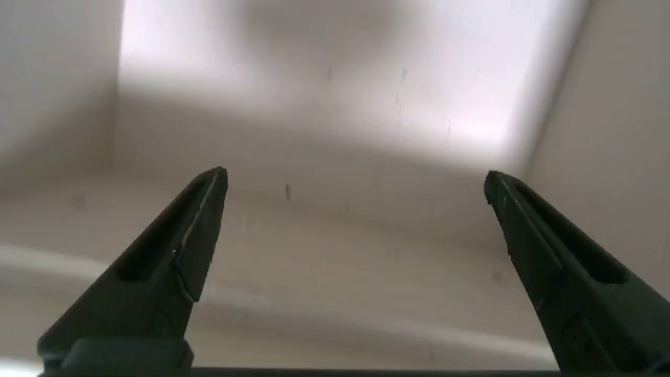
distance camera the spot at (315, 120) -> 24.8 cm
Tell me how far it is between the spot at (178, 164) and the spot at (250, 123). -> 6.8 cm
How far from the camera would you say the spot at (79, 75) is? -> 20.6 cm
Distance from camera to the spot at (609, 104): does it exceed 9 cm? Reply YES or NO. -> YES
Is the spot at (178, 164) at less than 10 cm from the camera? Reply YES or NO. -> NO
